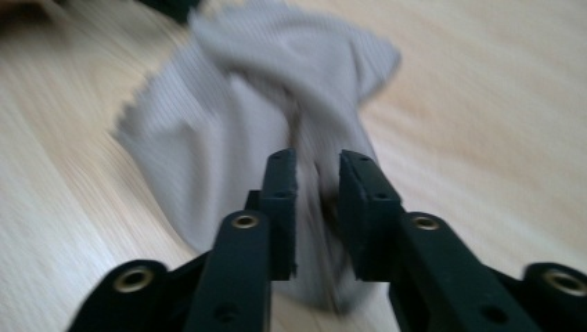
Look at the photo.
For my depth test, please say which of the surface at (496, 56) and the cloth @ (277, 89) is the farther object.
surface at (496, 56)
does the camera sit more than 20 centimeters from the surface at (360, 318)
no
How far does the camera sit from the surface at (353, 166), in cm? Just the number.
9.2
